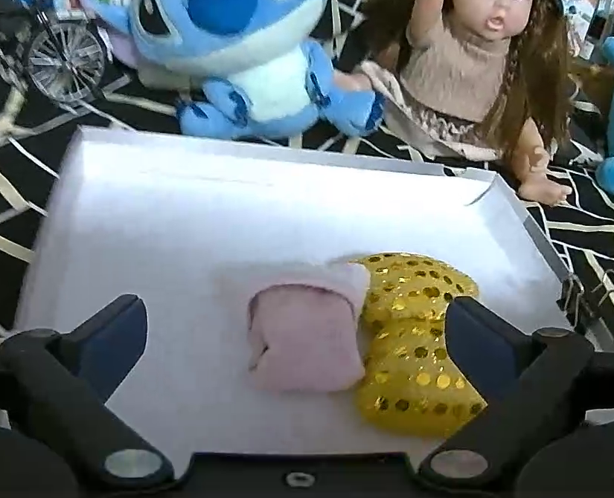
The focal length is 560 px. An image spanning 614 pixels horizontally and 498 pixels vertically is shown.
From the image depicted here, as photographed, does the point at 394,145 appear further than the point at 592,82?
No

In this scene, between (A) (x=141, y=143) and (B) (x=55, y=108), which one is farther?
(B) (x=55, y=108)

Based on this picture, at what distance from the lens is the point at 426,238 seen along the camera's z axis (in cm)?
37.4

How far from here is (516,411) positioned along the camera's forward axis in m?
0.072

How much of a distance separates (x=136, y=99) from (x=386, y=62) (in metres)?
0.227

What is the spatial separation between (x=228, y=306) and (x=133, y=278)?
0.053 m

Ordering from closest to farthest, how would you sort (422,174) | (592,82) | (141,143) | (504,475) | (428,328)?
(504,475) → (428,328) → (141,143) → (422,174) → (592,82)

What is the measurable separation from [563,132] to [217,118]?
0.302 metres

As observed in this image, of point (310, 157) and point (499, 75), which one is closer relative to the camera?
point (310, 157)

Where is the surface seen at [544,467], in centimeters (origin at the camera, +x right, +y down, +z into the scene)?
(2.8, 2.7, 5.8)

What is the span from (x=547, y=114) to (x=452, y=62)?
0.100 meters

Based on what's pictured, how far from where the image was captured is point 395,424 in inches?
9.30

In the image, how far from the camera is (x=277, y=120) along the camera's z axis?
41.3cm

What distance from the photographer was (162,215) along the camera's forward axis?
1.078 ft

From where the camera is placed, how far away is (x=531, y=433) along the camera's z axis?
6.7 cm

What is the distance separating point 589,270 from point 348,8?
0.312 meters

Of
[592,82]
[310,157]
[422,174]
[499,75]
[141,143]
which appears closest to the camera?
[141,143]

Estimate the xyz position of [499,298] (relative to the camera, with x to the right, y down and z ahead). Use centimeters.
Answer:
(12.4, 3.4, 34.5)

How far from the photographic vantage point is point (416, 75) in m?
0.461

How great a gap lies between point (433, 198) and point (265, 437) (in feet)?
0.768

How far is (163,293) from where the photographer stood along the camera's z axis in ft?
0.931

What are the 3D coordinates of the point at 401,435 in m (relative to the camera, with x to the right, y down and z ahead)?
(0.042, 0.085, 0.240)

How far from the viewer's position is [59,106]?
1.326 feet
